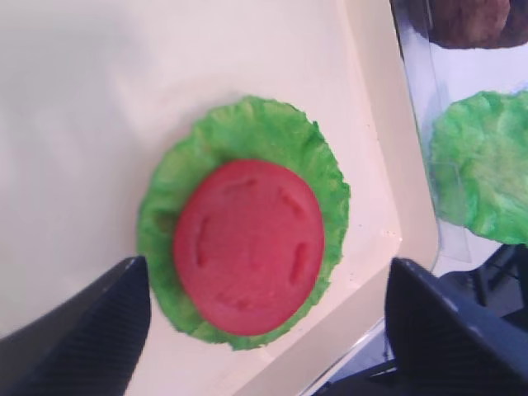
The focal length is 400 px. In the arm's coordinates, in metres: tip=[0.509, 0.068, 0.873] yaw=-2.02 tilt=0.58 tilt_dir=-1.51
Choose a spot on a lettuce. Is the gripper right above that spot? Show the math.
Lettuce: at (327, 177)
Where the gripper would land: (197, 234)
Error right in the image ~ 0.088 m
Error up in the image ~ 0.018 m
Image right, in the arm's axes = (cos(yaw), sin(yaw)) = (cos(-2.02), sin(-2.02)) = (-0.434, -0.901)
Image up, in the arm's axes = (-sin(yaw), cos(yaw)) = (0.901, -0.434)
Move = error right * image right + error up * image up = 0.088 * (-0.434, -0.901) + 0.018 * (0.901, -0.434) = (-0.022, -0.087) m
Goal = tip + move = (0.509, 0.068) + (-0.022, -0.087) = (0.487, -0.019) m
Distance to move = sqrt((-0.022)**2 + (-0.087)**2) = 0.090 m
Lined up (within 0.02 m)? 0.090 >= 0.02, so no
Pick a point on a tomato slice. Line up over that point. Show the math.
Tomato slice: at (247, 246)
Where the gripper would land: (197, 234)
Error right in the image ~ 0.023 m
Error up in the image ~ -0.008 m
Image right, in the arm's axes = (cos(yaw), sin(yaw)) = (cos(-2.02), sin(-2.02)) = (-0.434, -0.901)
Image up, in the arm's axes = (-sin(yaw), cos(yaw)) = (0.901, -0.434)
Move = error right * image right + error up * image up = 0.023 * (-0.434, -0.901) + (-0.008) * (0.901, -0.434) = (-0.017, -0.017) m
Goal = tip + move = (0.509, 0.068) + (-0.017, -0.017) = (0.492, 0.051) m
Distance to move = sqrt((-0.017)**2 + (-0.017)**2) = 0.024 m
Already lined up (within 0.02 m)? 0.024 >= 0.02, so no
